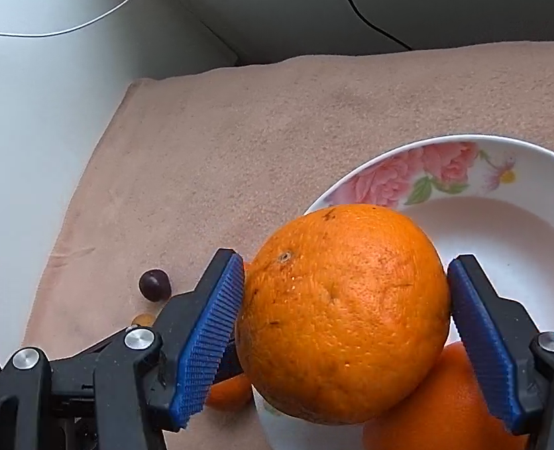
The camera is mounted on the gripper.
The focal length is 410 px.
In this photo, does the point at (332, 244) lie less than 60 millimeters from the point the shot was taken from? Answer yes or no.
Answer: No
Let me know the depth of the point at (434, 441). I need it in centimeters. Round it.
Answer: About 10 centimeters
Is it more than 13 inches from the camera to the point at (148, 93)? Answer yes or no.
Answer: Yes
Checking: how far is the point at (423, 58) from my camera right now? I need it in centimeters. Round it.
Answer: About 23 centimeters
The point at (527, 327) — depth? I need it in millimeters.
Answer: About 77 millimeters
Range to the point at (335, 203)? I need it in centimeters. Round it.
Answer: About 20 centimeters
